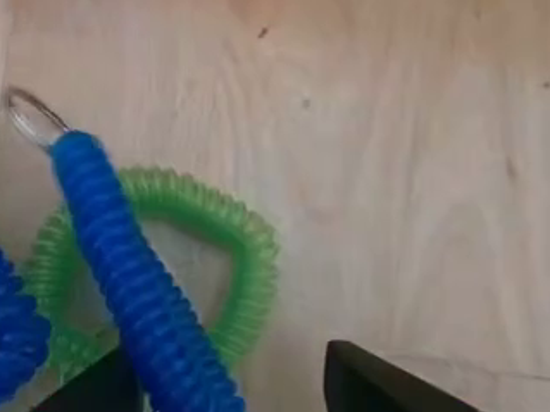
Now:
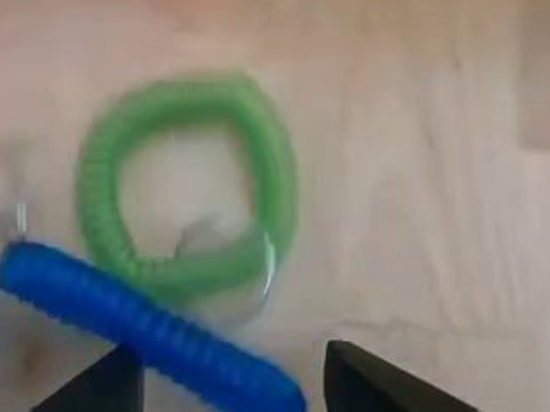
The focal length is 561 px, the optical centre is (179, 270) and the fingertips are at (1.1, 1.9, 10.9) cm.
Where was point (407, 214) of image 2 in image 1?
[478, 248]
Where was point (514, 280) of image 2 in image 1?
out of view
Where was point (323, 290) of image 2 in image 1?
[381, 323]
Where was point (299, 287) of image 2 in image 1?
[355, 316]
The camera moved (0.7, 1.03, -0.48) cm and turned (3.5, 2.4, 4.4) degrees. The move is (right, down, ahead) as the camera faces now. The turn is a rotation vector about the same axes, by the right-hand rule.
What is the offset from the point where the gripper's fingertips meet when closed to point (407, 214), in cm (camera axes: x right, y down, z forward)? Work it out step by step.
Same point in image 1: (478, 248)
Lens distortion: small
Corrected for the turn = (478, 248) rotated by (-3.5, -2.4, -4.4) degrees = (447, 261)
Shift in y = 261 - 214 = 47 px
Pixels from centre = 261 - 270 = -9 px
Depth = (focal length × move down - pixels from centre × move ahead) / shift = (561 × 1.03 - (-9) × (-0.48)) / 47 = (577.83 - 4.32) / 47 = 573.51 / 47 = 12.2 cm
Right of the camera = (x - centre x) × depth / focal length = (407 - 179) × 12.2 / 561 = 5.0 cm
Down from the camera = (y - centre y) × depth / focal length = (214 - 270) × 12.2 / 561 = -1.2 cm
From the fingertips = (right, down, depth) - fingertips = (5.0, -1.2, 12.2) - (1.1, 1.9, 10.9) = (3.9, -3.1, 1.3) cm
Would closing now pinch that exact spot? no
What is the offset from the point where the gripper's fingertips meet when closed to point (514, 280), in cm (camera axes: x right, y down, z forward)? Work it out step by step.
Same point in image 1: out of view, so can't triangulate
Depth ≈ 13.1 cm
Right of the camera = (x - centre x) × depth / focal length = (514 - 179) × 13.1 / 561 = 7.8 cm
Down from the camera = (y - centre y) × depth / focal length = (280 - 270) × 13.1 / 561 = 0.2 cm
From the fingertips = (right, down, depth) - fingertips = (7.8, 0.2, 13.1) - (1.1, 1.9, 10.9) = (6.7, -1.7, 2.2) cm
Would closing now pinch that exact spot? no
